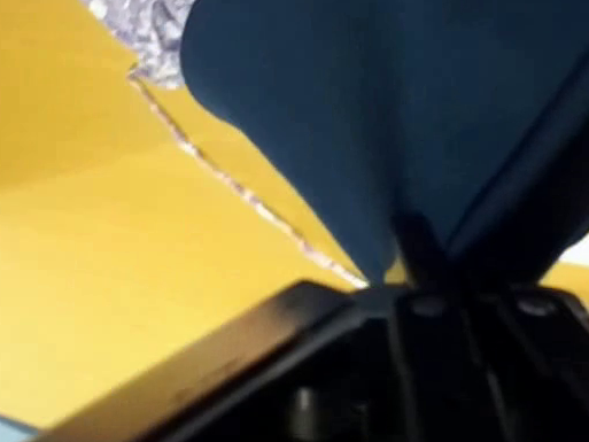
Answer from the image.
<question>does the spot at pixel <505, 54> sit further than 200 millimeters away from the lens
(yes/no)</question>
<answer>No.</answer>
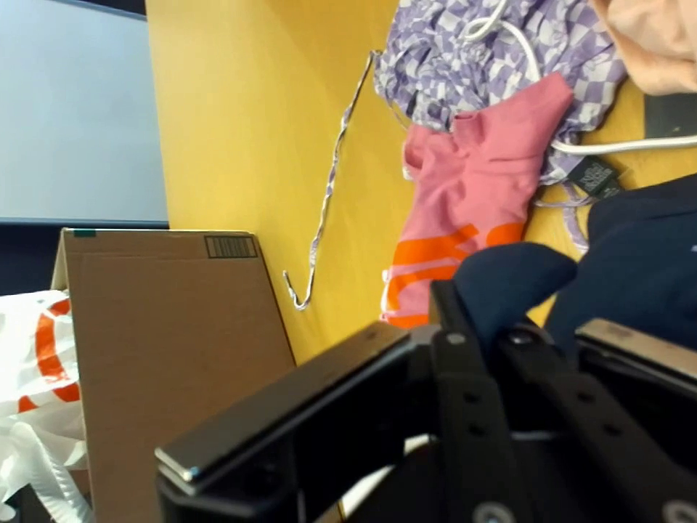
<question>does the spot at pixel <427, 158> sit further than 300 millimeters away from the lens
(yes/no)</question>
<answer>Yes.</answer>
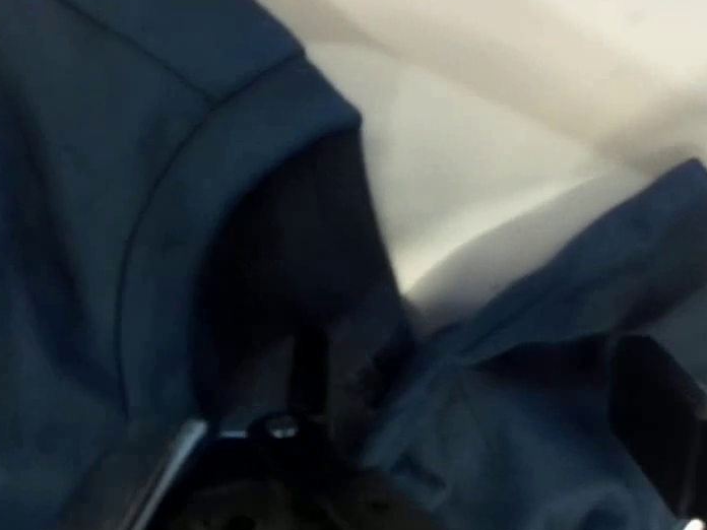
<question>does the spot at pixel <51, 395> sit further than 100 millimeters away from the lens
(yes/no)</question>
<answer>Yes.</answer>
